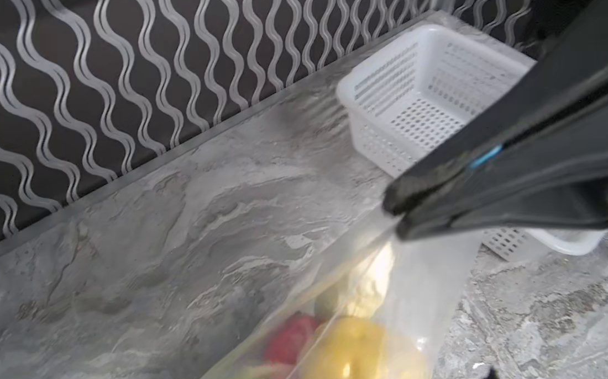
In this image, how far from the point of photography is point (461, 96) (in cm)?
64.2

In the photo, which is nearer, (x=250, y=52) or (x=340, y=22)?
(x=250, y=52)

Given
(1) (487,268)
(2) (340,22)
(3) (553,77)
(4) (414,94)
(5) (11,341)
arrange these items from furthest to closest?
(2) (340,22)
(4) (414,94)
(1) (487,268)
(5) (11,341)
(3) (553,77)

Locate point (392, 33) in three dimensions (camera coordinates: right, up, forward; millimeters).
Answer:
(199, 329, 852)

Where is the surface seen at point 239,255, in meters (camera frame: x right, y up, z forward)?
(-0.084, -0.079, 0.472)

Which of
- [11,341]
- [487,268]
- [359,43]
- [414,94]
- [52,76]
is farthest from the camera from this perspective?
[359,43]

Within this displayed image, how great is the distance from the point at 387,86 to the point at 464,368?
1.304 ft

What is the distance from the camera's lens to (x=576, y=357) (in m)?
0.424

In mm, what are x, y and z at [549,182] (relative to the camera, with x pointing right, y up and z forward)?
(56, 1, 86)

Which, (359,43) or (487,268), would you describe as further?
(359,43)

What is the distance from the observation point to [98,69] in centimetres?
45.9

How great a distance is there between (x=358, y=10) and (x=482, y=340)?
0.590 meters

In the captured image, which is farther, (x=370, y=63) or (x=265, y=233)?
(x=370, y=63)

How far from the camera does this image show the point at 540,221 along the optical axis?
0.363 feet

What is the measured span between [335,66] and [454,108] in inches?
9.51

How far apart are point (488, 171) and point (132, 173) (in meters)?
0.560

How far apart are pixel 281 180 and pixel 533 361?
375mm

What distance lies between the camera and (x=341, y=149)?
23.47 inches

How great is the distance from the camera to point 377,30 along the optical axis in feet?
2.705

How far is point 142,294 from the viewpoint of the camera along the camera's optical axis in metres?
0.432

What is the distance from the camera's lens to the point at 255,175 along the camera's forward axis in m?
0.553

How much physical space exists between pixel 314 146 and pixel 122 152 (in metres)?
0.289

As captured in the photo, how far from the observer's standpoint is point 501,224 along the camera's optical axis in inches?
4.31
